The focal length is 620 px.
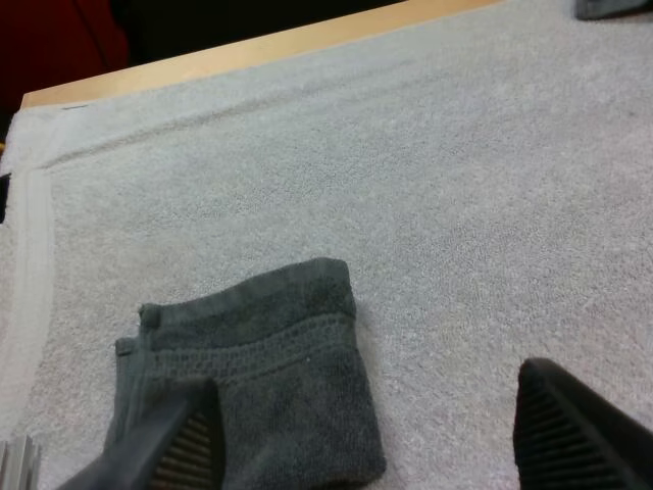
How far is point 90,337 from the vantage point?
0.32 metres

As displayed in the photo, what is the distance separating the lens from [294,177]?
1.302ft

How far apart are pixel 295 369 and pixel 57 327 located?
0.465ft

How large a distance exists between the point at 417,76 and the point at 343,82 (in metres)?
0.06

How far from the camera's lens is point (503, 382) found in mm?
278

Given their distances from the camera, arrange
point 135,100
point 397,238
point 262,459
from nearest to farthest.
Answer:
point 262,459
point 397,238
point 135,100

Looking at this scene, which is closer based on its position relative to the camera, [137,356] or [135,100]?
[137,356]

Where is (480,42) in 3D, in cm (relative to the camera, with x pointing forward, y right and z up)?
(47.4, 10.6, 16.2)

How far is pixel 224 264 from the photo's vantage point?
351mm

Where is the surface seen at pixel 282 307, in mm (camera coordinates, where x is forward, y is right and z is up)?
(305, -28, -25)

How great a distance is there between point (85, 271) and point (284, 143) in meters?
0.15

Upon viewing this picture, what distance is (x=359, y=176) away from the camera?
0.39 m

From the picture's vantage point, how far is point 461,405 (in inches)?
10.75

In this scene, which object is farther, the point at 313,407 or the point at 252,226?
the point at 252,226

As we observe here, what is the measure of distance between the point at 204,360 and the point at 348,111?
0.22 metres

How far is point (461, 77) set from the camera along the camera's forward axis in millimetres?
445

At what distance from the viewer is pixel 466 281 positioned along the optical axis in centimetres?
32.0

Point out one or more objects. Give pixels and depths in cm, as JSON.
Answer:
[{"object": "folded towel", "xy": [256, 378], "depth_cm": 27.9}]
